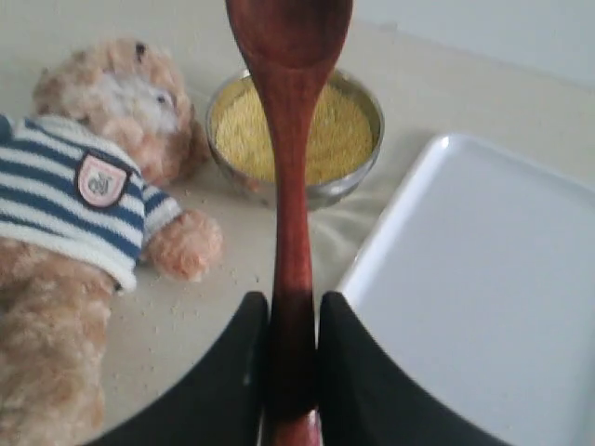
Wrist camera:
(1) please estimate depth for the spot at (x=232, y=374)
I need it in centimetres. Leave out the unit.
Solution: 7.8
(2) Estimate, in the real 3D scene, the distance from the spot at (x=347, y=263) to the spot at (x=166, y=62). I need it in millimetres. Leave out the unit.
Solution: 203
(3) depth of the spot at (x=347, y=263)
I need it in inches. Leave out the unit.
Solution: 14.1
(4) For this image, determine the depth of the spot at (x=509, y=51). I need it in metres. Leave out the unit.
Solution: 0.497
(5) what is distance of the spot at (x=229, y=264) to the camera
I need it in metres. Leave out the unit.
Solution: 0.356
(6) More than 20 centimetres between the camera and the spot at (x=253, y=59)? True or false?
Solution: False.
